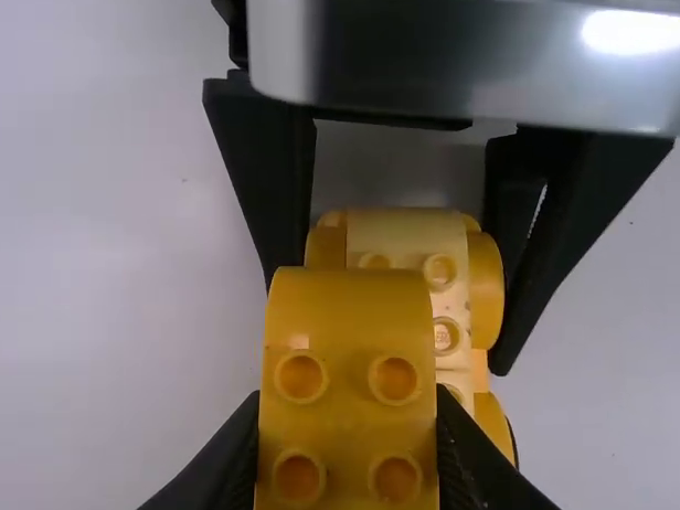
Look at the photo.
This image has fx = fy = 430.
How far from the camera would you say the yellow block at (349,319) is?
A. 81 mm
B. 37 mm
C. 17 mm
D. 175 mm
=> A.
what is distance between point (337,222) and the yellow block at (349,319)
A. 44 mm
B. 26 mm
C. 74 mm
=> A.
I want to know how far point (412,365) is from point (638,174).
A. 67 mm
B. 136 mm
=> A.
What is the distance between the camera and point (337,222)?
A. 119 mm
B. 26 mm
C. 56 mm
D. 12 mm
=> A.
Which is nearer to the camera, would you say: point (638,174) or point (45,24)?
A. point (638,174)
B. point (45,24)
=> A.
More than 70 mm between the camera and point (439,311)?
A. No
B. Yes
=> B.
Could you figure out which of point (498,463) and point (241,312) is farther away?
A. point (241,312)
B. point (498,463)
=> A.
